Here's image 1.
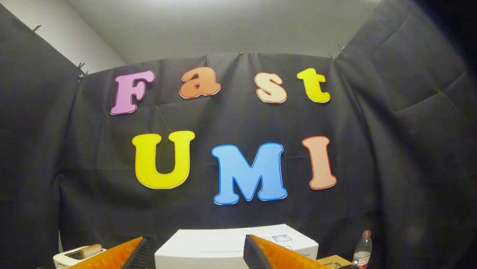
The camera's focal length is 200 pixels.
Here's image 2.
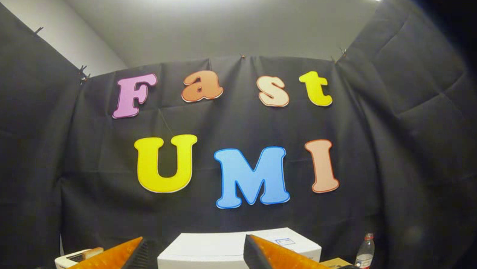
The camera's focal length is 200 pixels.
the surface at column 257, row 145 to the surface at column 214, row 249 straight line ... 61.2 cm.
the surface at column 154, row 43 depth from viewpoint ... 196.4 cm.
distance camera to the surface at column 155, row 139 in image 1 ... 90.6 cm.
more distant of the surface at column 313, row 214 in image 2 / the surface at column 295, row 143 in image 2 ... The surface at column 295, row 143 in image 2.
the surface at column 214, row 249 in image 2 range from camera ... 42.7 cm.
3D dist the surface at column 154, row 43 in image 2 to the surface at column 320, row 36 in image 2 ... 198.6 cm.
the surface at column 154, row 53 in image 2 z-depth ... 210.9 cm.
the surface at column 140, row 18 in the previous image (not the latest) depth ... 159.6 cm.
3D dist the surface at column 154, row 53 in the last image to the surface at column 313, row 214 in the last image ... 245.2 cm.
